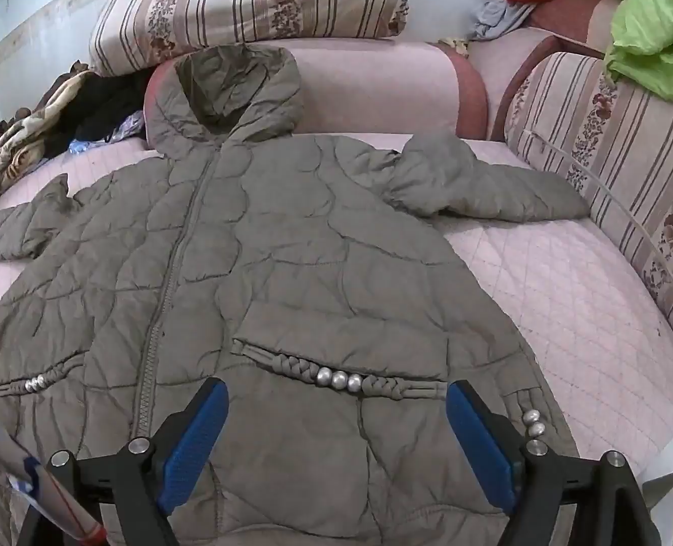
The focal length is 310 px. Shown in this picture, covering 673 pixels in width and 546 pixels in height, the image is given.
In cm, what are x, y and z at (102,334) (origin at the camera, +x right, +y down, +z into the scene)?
(-18.2, 4.4, 18.7)

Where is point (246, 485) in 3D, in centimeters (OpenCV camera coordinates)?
(-4.6, 10.6, 12.5)

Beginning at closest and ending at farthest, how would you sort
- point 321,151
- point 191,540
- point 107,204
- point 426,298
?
point 191,540
point 426,298
point 107,204
point 321,151

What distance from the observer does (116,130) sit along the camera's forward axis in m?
0.55

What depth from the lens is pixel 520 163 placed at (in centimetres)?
58.0

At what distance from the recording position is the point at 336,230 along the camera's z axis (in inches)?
11.89

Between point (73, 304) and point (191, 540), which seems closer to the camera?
point (191, 540)

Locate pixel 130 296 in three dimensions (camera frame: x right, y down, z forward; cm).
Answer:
(-17.5, 1.7, 22.1)

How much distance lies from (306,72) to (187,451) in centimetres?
66.4

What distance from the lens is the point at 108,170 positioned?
1.562 ft

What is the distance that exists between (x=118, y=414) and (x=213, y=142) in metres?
0.45

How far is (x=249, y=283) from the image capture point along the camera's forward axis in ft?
0.76

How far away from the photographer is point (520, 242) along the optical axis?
0.36 meters

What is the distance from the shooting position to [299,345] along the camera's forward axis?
0.614 feet

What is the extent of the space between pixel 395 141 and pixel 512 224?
31.0 cm

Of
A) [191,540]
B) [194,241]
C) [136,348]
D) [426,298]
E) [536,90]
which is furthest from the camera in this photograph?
[536,90]

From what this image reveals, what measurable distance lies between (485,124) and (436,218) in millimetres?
480

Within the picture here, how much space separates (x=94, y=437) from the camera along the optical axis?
130 mm

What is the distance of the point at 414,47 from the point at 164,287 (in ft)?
2.44

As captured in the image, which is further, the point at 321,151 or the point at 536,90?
the point at 536,90

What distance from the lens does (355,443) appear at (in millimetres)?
152

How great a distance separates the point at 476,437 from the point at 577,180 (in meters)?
0.62
